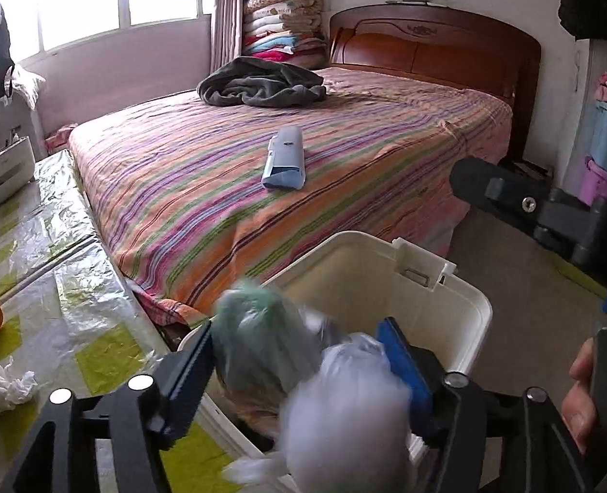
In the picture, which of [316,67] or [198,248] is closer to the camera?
[198,248]

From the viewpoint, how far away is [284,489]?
116mm

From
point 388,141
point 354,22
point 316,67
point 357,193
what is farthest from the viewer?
point 316,67

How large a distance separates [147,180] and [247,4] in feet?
8.783

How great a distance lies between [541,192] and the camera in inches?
2.92

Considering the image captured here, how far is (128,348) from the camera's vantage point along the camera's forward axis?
0.620 feet

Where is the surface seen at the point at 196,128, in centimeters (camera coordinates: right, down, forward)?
(-24.8, -27.4, 62.0)

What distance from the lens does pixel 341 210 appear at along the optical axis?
0.385m

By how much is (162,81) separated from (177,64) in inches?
8.56

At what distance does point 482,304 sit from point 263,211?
0.795 feet

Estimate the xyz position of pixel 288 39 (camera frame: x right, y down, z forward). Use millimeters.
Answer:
(-116, -1684, 1985)

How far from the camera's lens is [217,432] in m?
0.144

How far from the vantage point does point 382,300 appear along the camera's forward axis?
29.8 cm

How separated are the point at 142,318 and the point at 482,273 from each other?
3.847 ft

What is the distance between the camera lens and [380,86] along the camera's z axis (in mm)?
1268

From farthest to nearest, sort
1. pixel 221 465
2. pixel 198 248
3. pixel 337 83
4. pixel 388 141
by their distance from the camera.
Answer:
pixel 337 83, pixel 388 141, pixel 198 248, pixel 221 465

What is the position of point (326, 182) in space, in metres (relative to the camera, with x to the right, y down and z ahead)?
(0.031, -0.084, 0.387)

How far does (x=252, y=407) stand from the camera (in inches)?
4.04

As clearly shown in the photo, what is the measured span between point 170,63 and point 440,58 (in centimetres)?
224.5

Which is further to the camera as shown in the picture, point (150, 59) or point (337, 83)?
point (150, 59)

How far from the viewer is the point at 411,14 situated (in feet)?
5.058

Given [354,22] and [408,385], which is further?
[354,22]

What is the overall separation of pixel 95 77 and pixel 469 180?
2760mm
